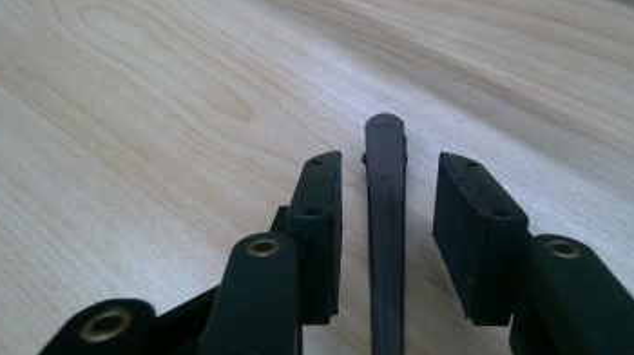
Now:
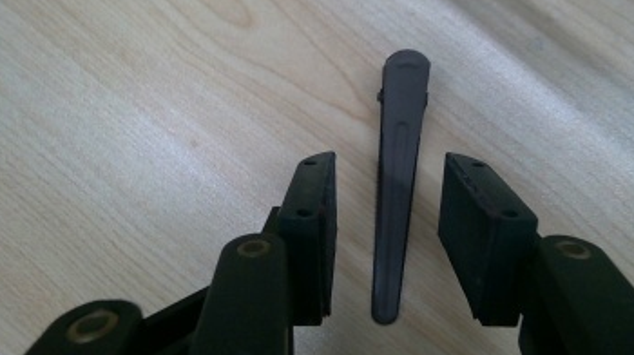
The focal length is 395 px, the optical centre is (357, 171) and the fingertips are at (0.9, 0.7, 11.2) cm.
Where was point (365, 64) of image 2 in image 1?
[350, 139]
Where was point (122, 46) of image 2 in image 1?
[139, 143]
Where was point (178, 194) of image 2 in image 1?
[175, 270]
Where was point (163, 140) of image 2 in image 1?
[167, 220]
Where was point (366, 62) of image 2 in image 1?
[352, 137]
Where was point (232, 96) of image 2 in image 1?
[232, 175]
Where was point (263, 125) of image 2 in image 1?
[259, 197]
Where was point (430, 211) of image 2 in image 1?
[424, 263]
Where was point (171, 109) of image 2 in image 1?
[176, 191]
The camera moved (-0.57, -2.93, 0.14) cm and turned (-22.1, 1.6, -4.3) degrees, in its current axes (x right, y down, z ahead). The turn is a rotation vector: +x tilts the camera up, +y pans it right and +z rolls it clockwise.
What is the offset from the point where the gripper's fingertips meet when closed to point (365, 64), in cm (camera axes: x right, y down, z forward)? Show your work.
Match in image 1: (350, 139)
Lens distortion: small
Without the rotation = (350, 139) rotated by (22.1, -1.6, 4.3) degrees = (346, -29)
Parallax in y = -29 - 64 = -93 px
Pixels from centre = -29 - 171 = -200 px
Depth = (focal length · move down - pixels from centre · move ahead) / parallax = (395 · (-2.93) - (-200) · 0.14) / (-93) = (-1157.35 - (-28)) / (-93) = -1129.35 / (-93) = 12.1 cm
Right of the camera = (x - centre x) · depth / focal length = (365 - 357) · 12.1 / 395 = 0.2 cm
Down from the camera = (y - centre y) · depth / focal length = (64 - 171) · 12.1 / 395 = -3.3 cm
From the fingertips = (right, down, depth) - fingertips = (0.2, -3.3, 12.1) - (0.9, 0.7, 11.2) = (-0.7, -4.0, 0.9) cm
Between the fingers? no
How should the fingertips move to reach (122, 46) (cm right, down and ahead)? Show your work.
Match in image 1: (139, 143)
Lens distortion: small
Without the rotation = (139, 143) rotated by (22.1, -1.6, 4.3) degrees = (106, -45)
Parallax in y = -45 - 46 = -91 px
Pixels from centre = -45 - 171 = -216 px
Depth = (focal length · move down - pixels from centre · move ahead) / parallax = (395 · (-2.93) - (-216) · 0.14) / (-91) = (-1157.35 - (-30.24)) / (-91) = -1127.11 / (-91) = 12.4 cm
Right of the camera = (x - centre x) · depth / focal length = (122 - 357) · 12.4 / 395 = -7.4 cm
Down from the camera = (y - centre y) · depth / focal length = (46 - 171) · 12.4 / 395 = -3.9 cm
From the fingertips = (right, down, depth) - fingertips = (-7.4, -3.9, 12.4) - (0.9, 0.7, 11.2) = (-8.3, -4.6, 1.2) cm
Between the fingers? no
